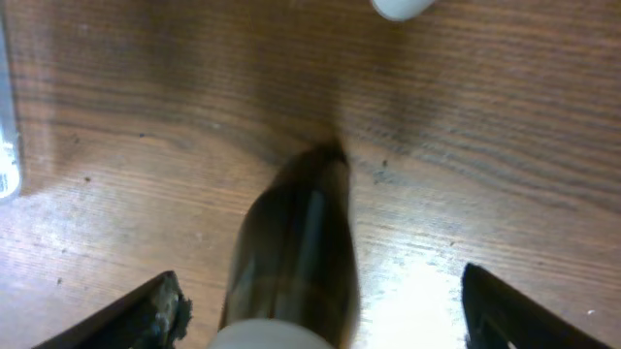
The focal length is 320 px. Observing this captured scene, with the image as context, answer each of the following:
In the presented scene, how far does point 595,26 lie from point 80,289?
0.890 feet

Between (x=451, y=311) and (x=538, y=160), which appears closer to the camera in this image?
(x=538, y=160)

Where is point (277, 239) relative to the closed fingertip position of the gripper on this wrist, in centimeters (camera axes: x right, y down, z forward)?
(-0.7, -2.0, -2.4)

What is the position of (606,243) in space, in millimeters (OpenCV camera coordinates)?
(127, 30, 132)

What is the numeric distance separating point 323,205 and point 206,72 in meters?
0.087

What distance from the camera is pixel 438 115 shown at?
0.415ft

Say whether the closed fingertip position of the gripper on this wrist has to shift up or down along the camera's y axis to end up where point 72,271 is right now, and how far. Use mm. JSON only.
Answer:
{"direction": "down", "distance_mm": 21}

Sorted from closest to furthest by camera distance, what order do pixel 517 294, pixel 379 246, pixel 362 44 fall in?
pixel 517 294 < pixel 362 44 < pixel 379 246

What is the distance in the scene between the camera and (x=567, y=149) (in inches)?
4.87

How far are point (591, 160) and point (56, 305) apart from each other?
283 mm

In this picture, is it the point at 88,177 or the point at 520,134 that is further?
the point at 88,177

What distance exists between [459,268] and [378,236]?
40 mm

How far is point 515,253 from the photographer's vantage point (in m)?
0.138

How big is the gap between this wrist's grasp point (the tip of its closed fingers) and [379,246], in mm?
62

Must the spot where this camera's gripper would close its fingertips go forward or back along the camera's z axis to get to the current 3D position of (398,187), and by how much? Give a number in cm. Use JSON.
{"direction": "forward", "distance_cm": 4.3}

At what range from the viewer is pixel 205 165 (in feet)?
0.480

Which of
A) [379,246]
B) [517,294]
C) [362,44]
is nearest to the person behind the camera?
[517,294]

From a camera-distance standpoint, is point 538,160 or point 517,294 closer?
point 517,294

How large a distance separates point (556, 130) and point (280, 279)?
12.5 centimetres

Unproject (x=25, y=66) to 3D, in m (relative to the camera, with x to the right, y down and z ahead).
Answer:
(-0.130, -0.049, 0.144)

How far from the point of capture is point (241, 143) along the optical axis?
0.141 meters

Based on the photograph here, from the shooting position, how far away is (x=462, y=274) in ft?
0.477

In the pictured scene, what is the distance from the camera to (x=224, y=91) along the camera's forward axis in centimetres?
13.5

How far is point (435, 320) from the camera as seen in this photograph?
15.4cm

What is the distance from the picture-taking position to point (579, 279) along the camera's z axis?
0.138 m

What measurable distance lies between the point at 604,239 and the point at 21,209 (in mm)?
283

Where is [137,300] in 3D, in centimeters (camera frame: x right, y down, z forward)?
(-4.0, 3.0, 7.4)
